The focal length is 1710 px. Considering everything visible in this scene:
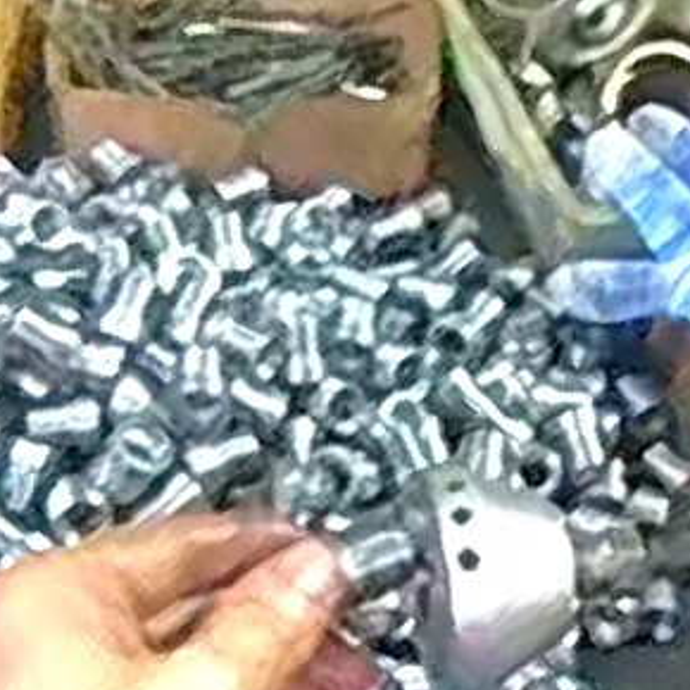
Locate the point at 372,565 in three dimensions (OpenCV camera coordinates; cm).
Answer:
(0.6, 5.0, 38.4)

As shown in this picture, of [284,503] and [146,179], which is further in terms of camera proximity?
[146,179]

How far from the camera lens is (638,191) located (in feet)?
2.209

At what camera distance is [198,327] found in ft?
1.928

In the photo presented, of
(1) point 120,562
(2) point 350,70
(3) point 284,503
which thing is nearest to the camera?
(1) point 120,562

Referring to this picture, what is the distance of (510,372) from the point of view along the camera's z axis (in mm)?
674

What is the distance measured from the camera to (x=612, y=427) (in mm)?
662

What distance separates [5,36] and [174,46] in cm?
8.3

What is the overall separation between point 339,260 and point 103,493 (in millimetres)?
187

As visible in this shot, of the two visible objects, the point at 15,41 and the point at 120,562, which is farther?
the point at 15,41

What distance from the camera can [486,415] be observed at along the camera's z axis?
62.0 cm

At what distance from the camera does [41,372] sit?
57.6 centimetres

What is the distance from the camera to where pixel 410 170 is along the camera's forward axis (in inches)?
30.20

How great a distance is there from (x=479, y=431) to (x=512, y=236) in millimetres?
205

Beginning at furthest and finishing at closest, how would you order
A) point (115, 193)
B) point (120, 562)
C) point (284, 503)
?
point (115, 193)
point (284, 503)
point (120, 562)

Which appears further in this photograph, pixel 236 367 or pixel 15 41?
pixel 15 41

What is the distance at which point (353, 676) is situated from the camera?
393 millimetres

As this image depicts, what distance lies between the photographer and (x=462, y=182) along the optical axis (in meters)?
0.804

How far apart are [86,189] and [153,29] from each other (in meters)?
0.114

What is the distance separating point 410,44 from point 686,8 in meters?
0.153

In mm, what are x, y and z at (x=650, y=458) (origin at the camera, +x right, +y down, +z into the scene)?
(116, 43, 645)

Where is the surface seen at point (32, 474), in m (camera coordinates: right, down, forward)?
(-0.103, 0.043, 0.565)

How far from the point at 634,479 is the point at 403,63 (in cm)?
26.9
